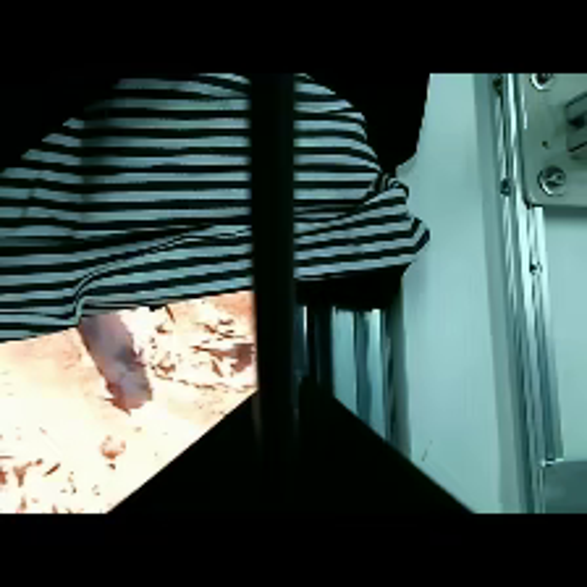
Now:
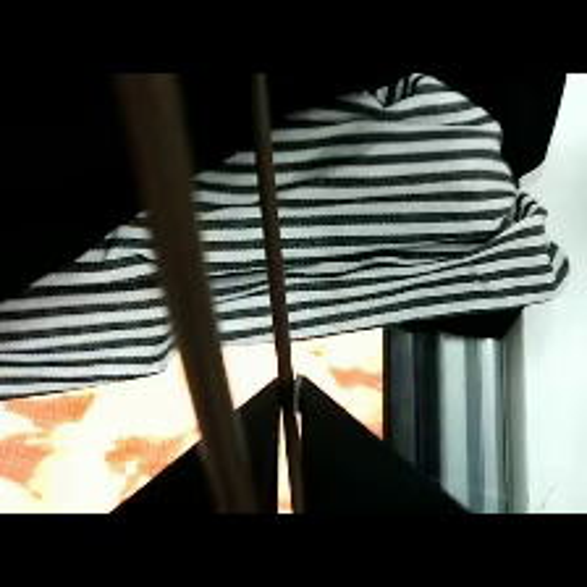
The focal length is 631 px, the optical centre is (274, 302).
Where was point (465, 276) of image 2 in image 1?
[339, 239]
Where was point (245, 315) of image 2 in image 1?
[141, 270]
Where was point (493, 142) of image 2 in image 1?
[358, 127]
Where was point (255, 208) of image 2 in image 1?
[154, 176]
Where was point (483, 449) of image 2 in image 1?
[371, 408]
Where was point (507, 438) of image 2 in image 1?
[392, 399]
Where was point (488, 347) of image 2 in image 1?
[374, 317]
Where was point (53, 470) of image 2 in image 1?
out of view
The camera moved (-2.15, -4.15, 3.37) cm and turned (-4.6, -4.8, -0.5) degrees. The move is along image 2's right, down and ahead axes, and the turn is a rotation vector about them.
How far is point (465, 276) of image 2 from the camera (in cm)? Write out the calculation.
Same point in image 1: (339, 239)
Lens distortion: small
Corrected for the turn = (339, 239) rotated by (4.6, 4.8, 0.5) degrees = (395, 187)
Disparity in y = 187 − 276 = -89 px
Pixels from centre = 187 − 302 = -115 px
Depth = (focal length × move down − pixels from centre × move ahead) / disparity = (631 × (-4.15) − (-115) × 3.37) / (-89) = (-2618.65 − (-387.55)) / (-89) = -2231.1 / (-89) = 25.1 cm
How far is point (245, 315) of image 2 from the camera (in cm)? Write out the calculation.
Same point in image 1: (141, 270)
Lens distortion: small
Corrected for the turn = (141, 270) rotated by (4.6, 4.8, 0.5) degrees = (195, 219)
Disparity in y = 219 − 315 = -96 px
Pixels from centre = 219 − 302 = -83 px
Depth = (focal length × move down − pixels from centre × move ahead) / disparity = (631 × (-4.15) − (-83) × 3.37) / (-96) = (-2618.65 − (-279.71)) / (-96) = -2338.94 / (-96) = 24.4 cm
